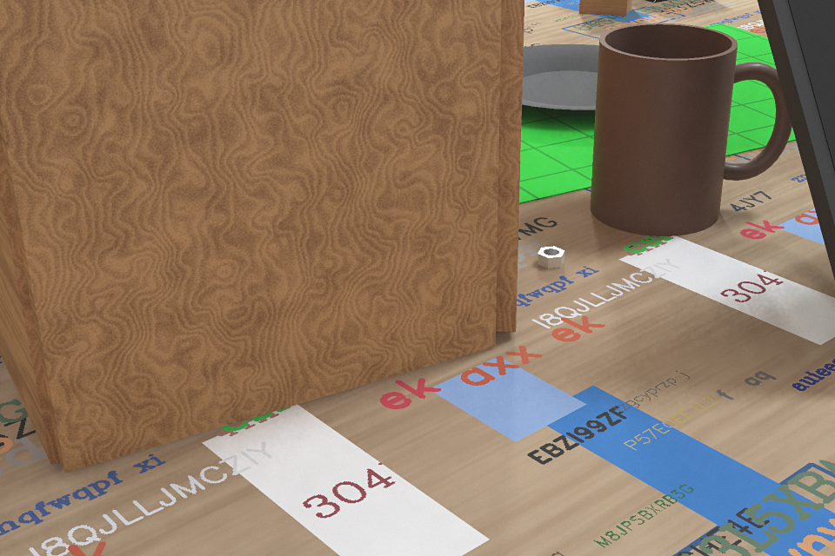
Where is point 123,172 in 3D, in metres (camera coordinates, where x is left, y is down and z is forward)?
(0.108, -0.039, 0.439)

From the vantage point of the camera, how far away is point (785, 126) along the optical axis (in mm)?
675

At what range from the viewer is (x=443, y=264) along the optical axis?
528mm

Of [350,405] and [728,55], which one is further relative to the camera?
[728,55]

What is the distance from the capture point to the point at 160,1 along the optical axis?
42.1 cm

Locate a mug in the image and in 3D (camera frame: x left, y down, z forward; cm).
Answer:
(671,127), at (-13.6, -8.1, 64.2)

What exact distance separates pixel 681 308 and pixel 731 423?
0.10 metres

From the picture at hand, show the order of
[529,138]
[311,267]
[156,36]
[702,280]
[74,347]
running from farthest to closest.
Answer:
1. [529,138]
2. [702,280]
3. [311,267]
4. [74,347]
5. [156,36]

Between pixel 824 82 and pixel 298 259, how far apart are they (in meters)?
0.24

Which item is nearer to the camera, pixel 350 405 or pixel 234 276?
pixel 234 276

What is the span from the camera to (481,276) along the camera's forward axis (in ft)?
1.78

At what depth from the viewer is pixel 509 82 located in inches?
20.21

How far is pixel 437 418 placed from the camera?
0.51m

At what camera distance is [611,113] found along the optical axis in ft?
2.16

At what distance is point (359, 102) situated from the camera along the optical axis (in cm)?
47.5

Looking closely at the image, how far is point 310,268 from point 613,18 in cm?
68.2

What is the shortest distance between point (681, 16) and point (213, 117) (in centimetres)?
74.8

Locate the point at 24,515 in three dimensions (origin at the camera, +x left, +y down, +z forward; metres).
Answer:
(0.149, 0.091, 0.455)
